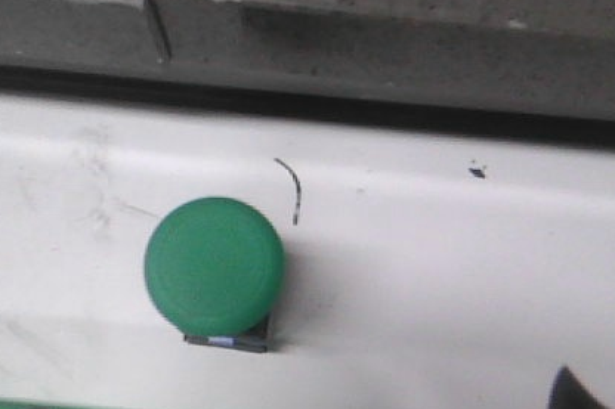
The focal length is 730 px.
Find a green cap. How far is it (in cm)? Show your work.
Position in the image: (213, 253)
Opposite edges: (145, 267), (283, 267)
Apparent size = 283 - 145 = 138 px
True size: about 3.7 cm
Depth = focal length * true size / apparent size = 730 * 3.7 / 138 = 19.6 cm
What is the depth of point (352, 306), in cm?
26.6
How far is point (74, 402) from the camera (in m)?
0.253
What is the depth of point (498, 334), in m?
0.265
